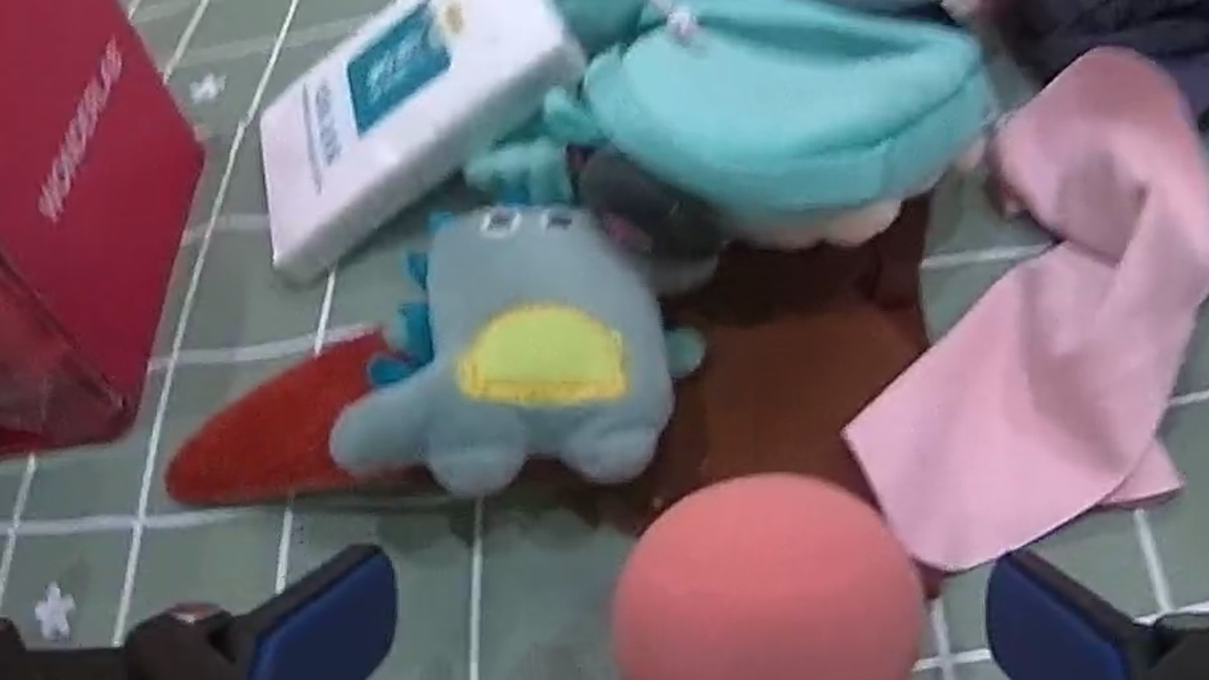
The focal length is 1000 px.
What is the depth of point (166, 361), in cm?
24.9
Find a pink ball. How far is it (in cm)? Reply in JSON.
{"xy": [767, 616], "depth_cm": 14.7}
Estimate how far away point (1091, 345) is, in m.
0.191
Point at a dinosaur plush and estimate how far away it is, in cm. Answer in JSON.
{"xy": [525, 368], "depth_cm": 18.4}
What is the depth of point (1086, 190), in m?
0.218
